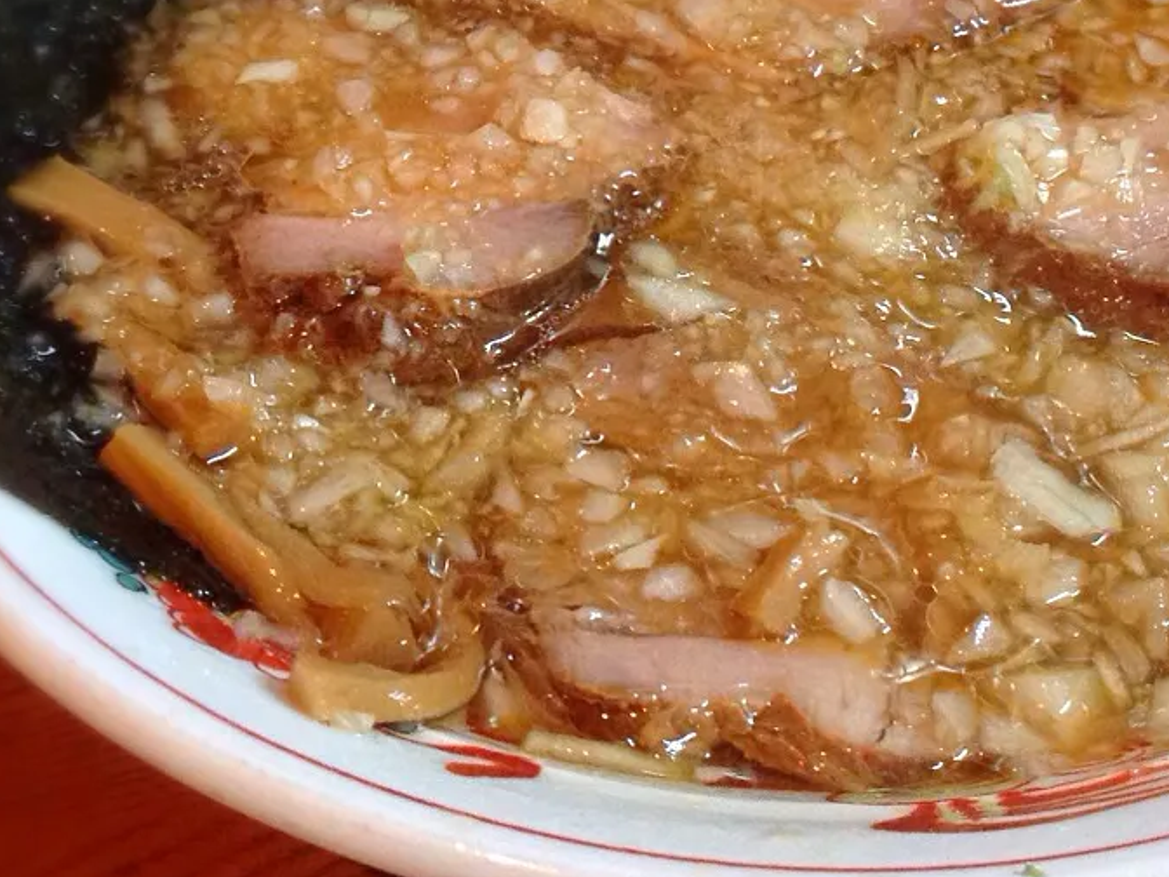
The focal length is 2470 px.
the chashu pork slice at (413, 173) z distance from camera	30.6 cm
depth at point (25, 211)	29.6 cm
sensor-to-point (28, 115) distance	30.8 cm
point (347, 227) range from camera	30.1 cm
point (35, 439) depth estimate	27.0 cm
